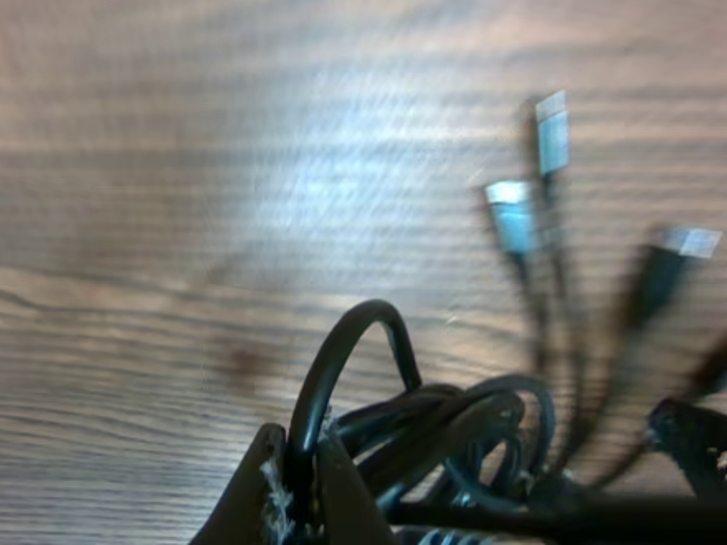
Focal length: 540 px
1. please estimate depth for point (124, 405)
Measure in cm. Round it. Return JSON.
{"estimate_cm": 19}
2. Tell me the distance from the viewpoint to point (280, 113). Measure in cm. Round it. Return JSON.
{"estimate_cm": 19}
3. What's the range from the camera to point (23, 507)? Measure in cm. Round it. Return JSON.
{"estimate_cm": 19}
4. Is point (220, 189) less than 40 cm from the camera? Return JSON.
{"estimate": true}
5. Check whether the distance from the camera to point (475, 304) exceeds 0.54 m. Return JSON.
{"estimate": false}
